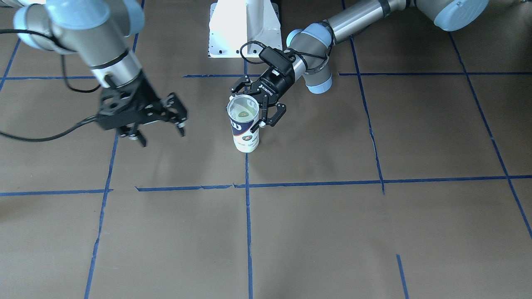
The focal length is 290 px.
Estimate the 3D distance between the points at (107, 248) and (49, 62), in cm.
68.0
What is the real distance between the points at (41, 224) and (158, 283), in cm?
36.1
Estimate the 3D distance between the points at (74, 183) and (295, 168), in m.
0.64
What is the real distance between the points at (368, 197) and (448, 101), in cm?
47.4
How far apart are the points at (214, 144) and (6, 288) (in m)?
0.62
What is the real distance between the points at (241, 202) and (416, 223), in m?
0.50
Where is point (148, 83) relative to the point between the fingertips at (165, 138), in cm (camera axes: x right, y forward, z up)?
0.5, -10.9, 10.2
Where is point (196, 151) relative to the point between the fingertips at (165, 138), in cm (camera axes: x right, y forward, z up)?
1.8, 21.4, -3.0
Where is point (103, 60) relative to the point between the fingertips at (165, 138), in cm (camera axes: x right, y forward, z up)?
-3.4, -19.0, 12.1
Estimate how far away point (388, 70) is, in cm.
102.9
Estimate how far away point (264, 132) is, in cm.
90.0
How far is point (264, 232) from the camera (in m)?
0.78
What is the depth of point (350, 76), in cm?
101.5
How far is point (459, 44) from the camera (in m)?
1.10
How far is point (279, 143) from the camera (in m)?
0.89
